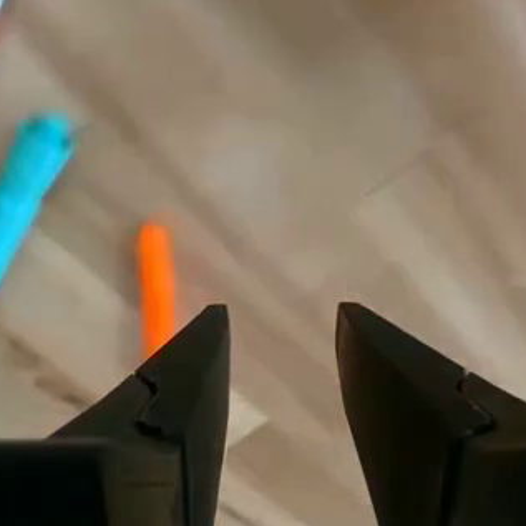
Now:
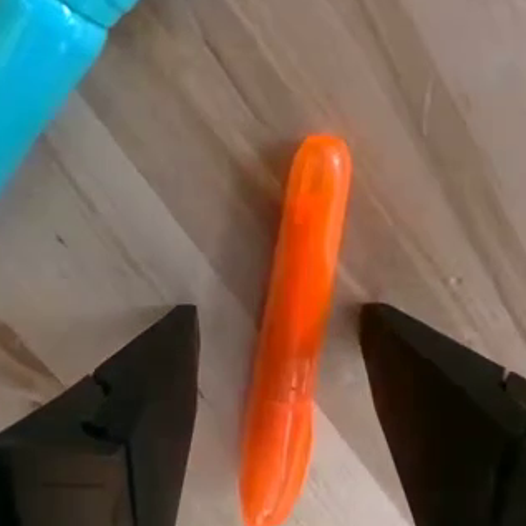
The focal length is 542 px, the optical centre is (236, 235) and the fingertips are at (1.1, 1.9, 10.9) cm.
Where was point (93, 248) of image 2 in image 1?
[57, 290]
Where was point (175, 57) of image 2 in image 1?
[74, 199]
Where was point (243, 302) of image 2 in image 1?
[135, 307]
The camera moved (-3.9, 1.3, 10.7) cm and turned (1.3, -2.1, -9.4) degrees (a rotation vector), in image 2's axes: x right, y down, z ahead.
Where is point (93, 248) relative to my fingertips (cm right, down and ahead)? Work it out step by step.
Match in image 1: (57, 290)
Lens distortion: small, but the shift is too small to rely on once the turn is undone
Estimated depth: about 10.6 cm
Right of the camera = (x - centre x) * depth / focal length = (93 - 236) * 10.6 / 542 = -2.8 cm
Down from the camera = (y - centre y) * depth / focal length = (248 - 235) * 10.6 / 542 = 0.3 cm
From the fingertips = (right, down, depth) - fingertips = (-2.8, 0.3, 10.6) - (1.1, 1.9, 10.9) = (-3.9, -1.6, -0.3) cm
Between the fingers? maybe
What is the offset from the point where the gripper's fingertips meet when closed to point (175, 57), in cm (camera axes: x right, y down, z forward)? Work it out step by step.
Match in image 1: (74, 199)
Lens distortion: small
Without the rotation = (74, 199) rotated by (-1.3, 2.1, 9.4) degrees = (103, 188)
Disparity in y = 188 - 57 = 131 px
Pixels from centre = 188 - 235 = -47 px
Depth = (focal length * move down - pixels from centre * move ahead) / disparity = (542 * 1.3 - (-47) * 10.7) / 131 = (704.6 - (-502.9)) / 131 = 1207.5 / 131 = 9.2 cm
Right of the camera = (x - centre x) * depth / focal length = (175 - 236) * 9.2 / 542 = -1.0 cm
Down from the camera = (y - centre y) * depth / focal length = (57 - 235) * 9.2 / 542 = -3.0 cm
From the fingertips = (right, down, depth) - fingertips = (-1.0, -3.0, 9.2) - (1.1, 1.9, 10.9) = (-2.1, -4.9, -1.7) cm
Between the fingers? no
